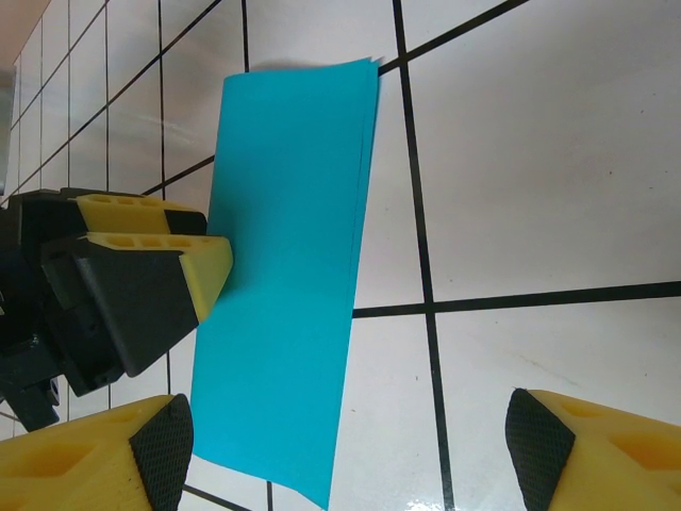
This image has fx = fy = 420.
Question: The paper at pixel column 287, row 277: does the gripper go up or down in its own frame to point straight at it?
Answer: down

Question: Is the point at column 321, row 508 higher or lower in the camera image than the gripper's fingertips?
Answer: lower

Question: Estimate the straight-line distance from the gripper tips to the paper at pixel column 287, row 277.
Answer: around 11.9 cm

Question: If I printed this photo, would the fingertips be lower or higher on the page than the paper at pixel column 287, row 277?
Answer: lower

